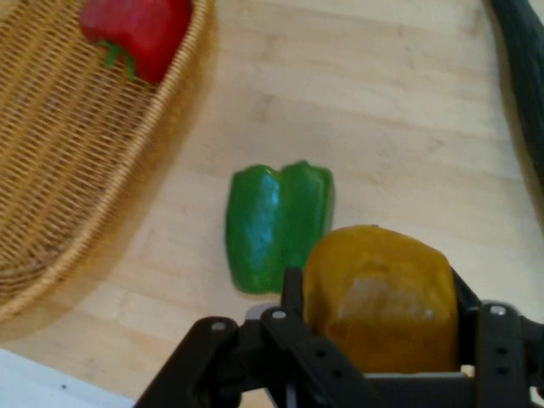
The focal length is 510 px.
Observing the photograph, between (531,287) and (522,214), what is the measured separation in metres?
0.044

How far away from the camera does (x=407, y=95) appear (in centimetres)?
35.0

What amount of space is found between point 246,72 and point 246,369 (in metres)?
0.284

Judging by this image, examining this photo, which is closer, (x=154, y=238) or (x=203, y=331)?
(x=203, y=331)

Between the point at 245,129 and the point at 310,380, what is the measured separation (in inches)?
11.10

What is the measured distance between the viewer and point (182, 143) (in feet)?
1.232

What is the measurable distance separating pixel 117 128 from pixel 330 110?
0.524 feet

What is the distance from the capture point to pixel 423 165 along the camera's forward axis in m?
0.337

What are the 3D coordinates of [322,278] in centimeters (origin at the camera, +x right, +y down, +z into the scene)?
(1.5, 2.3, 15.6)

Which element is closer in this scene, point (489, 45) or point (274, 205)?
point (274, 205)

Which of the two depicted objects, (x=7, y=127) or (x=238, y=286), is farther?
(x=7, y=127)

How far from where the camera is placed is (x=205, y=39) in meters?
0.333

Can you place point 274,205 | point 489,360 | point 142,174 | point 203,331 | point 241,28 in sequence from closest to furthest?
1. point 489,360
2. point 203,331
3. point 274,205
4. point 142,174
5. point 241,28

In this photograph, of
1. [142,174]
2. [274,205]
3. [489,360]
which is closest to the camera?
[489,360]

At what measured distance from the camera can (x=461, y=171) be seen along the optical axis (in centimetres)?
33.2

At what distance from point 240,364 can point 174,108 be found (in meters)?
0.234

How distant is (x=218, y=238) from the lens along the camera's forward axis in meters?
0.353

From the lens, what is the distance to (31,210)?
38.6 cm

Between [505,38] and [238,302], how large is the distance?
0.248m

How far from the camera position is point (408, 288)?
0.470 ft

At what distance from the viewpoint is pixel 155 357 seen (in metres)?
0.343

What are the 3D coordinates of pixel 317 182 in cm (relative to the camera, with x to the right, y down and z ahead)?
(2.6, -1.2, 30.1)

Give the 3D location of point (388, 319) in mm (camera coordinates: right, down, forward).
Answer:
(31, 32, 141)
